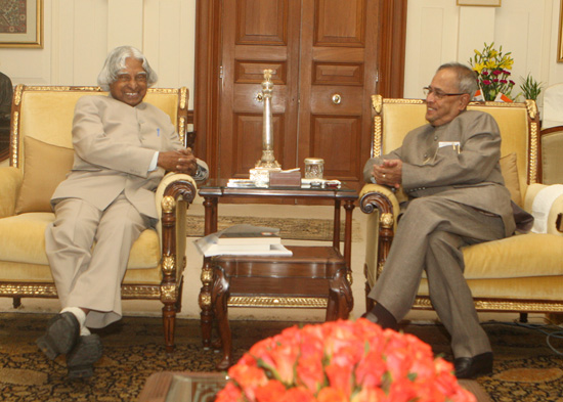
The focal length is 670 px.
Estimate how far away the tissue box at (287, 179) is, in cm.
276.0
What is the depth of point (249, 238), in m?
2.33
